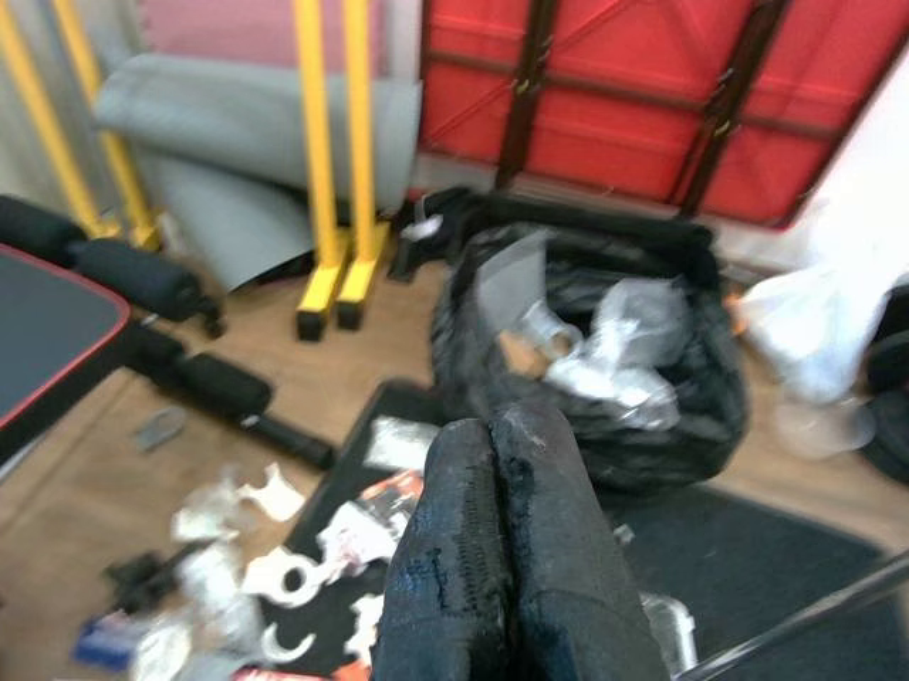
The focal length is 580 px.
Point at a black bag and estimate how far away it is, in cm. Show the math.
Location: (594, 248)
Endpoints: (434, 328), (739, 370)
Span in pixels = √((739 - 434)² + (370 - 328)²) = 308 px
Physical span ≈ 46.2 cm
Depth = focal length · physical span / span in pixels = 580 · 46.2 / 308 = 87.0 cm
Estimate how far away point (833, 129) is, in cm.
103.8
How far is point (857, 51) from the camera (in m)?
0.962
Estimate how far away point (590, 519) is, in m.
0.070
